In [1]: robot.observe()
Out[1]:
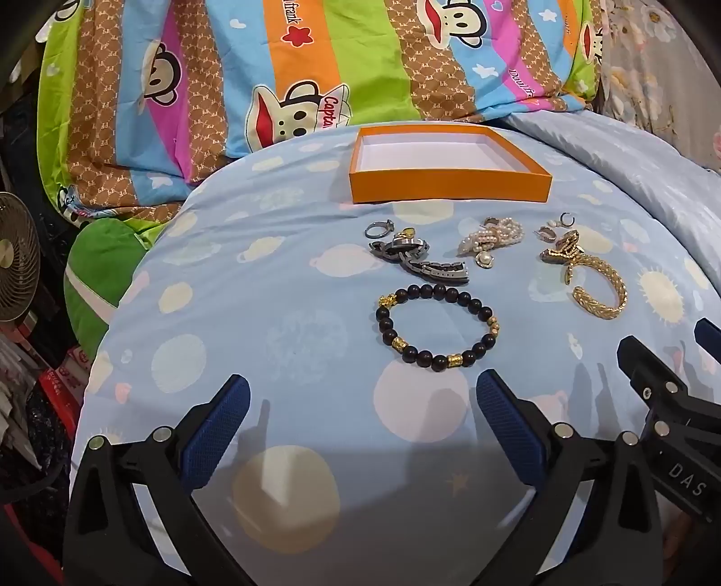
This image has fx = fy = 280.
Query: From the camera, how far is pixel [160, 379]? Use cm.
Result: 14.3
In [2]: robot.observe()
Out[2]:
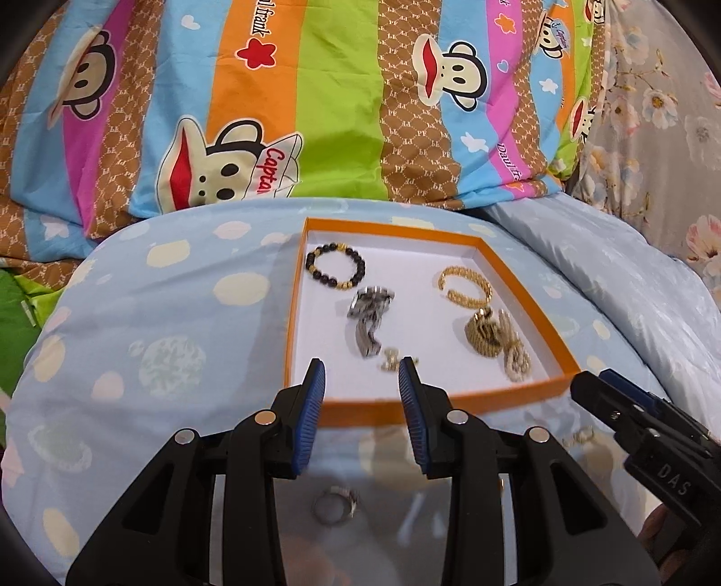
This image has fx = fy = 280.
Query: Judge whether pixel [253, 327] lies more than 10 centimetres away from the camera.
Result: Yes.
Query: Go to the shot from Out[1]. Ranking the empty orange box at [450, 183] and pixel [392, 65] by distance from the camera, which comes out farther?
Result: pixel [392, 65]
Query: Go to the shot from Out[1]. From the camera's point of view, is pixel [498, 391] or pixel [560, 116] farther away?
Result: pixel [560, 116]
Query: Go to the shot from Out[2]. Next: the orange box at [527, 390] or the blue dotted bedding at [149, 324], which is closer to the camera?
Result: orange box
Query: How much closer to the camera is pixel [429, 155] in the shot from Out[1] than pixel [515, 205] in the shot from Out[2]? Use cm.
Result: 12.3
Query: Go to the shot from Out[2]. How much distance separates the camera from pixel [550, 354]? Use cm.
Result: 18.7
